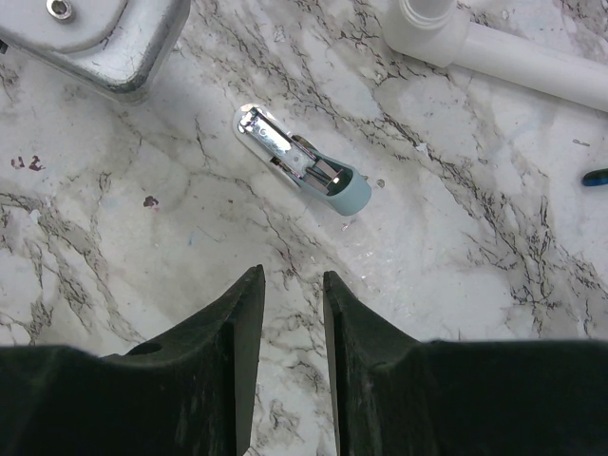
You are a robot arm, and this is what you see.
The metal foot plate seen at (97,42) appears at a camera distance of 90 mm.
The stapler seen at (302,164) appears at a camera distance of 246 mm.
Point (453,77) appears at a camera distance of 255 mm.
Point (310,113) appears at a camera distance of 251 mm.
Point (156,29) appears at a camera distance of 93 mm.
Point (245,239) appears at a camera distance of 251 mm.
